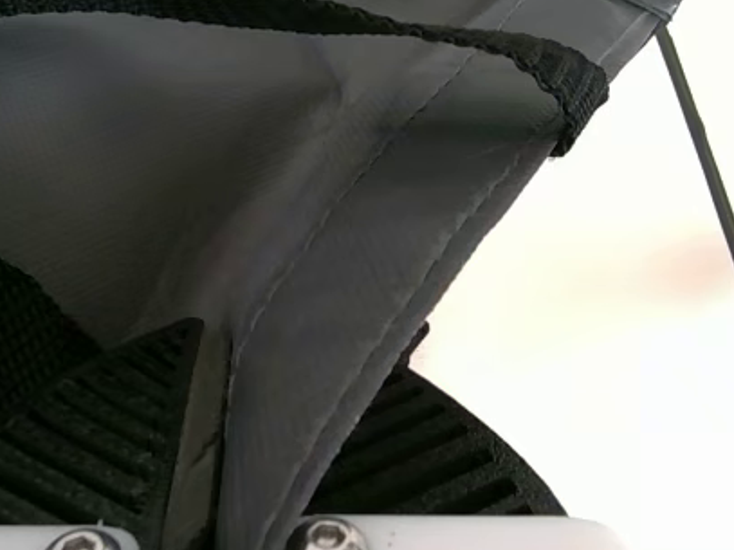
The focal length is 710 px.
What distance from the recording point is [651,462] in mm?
437

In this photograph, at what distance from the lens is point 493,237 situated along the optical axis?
16.22 inches

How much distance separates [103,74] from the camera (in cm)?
20.7

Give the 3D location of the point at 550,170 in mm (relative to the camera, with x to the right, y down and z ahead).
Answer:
(113, -65, 449)

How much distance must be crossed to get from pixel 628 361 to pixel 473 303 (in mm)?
119

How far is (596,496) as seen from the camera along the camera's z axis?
409 millimetres

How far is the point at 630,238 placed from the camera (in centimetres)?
47.2

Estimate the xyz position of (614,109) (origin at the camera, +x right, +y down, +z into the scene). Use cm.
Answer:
(16.6, -11.2, 49.4)

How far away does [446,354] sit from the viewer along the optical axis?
0.377 meters

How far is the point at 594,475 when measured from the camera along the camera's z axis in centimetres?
41.2

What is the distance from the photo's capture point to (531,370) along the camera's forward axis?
0.405 m

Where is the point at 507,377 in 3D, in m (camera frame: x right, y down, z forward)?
(0.076, 0.056, 0.394)

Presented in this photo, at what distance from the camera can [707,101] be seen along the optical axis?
1.815ft
